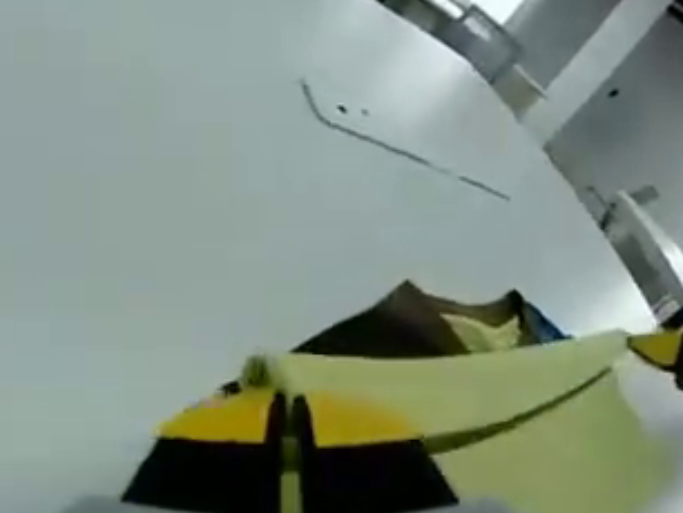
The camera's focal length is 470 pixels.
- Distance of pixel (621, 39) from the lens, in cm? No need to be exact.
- Approximately 369 cm
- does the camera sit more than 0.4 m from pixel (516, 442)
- Nope
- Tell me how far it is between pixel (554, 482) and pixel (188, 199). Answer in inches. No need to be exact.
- Approximately 9 in
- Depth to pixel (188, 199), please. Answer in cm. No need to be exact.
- Approximately 20 cm
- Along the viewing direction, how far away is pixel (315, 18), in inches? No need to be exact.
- Approximately 21 in
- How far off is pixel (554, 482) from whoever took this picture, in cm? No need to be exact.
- Approximately 19 cm
